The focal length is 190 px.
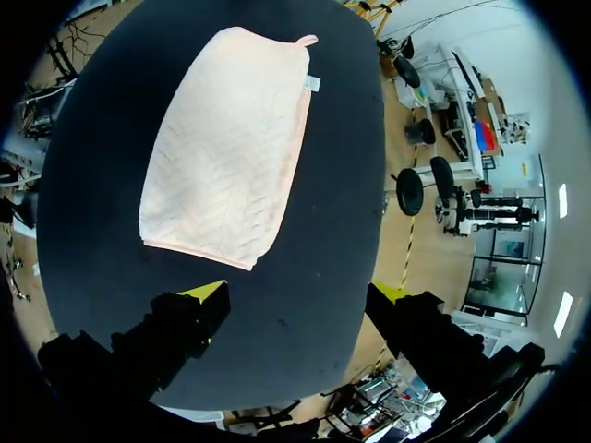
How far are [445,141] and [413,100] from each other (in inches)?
40.00

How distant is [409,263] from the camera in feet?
4.97

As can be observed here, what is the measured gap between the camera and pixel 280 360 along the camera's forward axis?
290mm

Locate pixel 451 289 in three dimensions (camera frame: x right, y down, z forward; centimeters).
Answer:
(225.4, 103.8, 211.7)

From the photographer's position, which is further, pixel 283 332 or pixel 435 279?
pixel 435 279

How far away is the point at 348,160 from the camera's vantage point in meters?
0.34

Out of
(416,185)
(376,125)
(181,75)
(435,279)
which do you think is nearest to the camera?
(181,75)

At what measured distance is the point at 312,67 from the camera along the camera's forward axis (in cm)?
29.9

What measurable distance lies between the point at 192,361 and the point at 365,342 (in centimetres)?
155.7

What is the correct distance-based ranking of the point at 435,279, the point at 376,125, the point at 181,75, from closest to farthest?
1. the point at 181,75
2. the point at 376,125
3. the point at 435,279

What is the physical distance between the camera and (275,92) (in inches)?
9.51

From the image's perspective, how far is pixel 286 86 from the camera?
249 millimetres

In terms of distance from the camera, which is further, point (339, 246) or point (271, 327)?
point (339, 246)

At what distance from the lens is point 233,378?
0.814 feet

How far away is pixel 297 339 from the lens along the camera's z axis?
0.998 ft

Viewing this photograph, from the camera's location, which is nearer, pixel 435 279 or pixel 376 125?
pixel 376 125

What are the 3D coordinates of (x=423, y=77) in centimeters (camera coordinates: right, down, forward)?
(134.6, -156.0, 136.3)

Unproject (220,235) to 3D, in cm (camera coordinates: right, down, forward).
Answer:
(-9.3, 1.9, 21.4)

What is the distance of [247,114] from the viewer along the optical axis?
226 mm

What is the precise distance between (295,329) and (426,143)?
171.8 cm

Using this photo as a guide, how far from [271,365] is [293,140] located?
391 millimetres

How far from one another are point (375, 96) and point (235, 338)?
57.8cm

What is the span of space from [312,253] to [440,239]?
2199 millimetres
